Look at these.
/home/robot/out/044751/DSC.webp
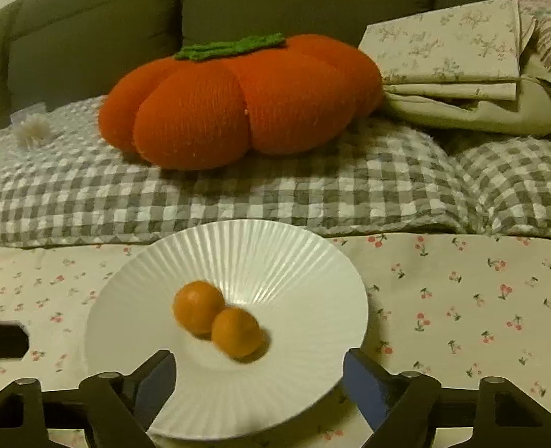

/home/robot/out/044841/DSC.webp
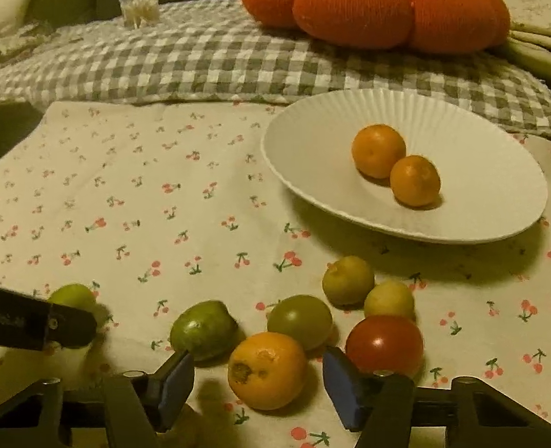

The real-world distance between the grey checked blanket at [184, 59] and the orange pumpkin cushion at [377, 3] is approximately 0.235 m.
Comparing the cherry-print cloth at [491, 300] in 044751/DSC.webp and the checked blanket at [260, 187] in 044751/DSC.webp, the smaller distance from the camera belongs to the cherry-print cloth.
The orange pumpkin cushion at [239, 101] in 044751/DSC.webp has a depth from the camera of 0.367 m.
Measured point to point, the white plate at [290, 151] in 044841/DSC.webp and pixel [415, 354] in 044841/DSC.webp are 0.172 m apart.
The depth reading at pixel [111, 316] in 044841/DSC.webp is 0.204 m.
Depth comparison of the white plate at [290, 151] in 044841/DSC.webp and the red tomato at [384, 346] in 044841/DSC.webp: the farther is the white plate.
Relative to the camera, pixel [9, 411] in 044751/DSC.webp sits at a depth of 0.064 m.
